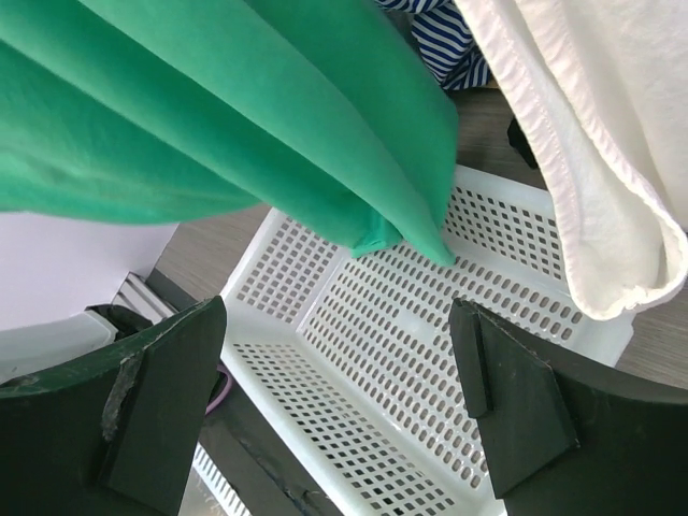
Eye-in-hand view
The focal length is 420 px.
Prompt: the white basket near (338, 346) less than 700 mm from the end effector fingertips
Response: Yes

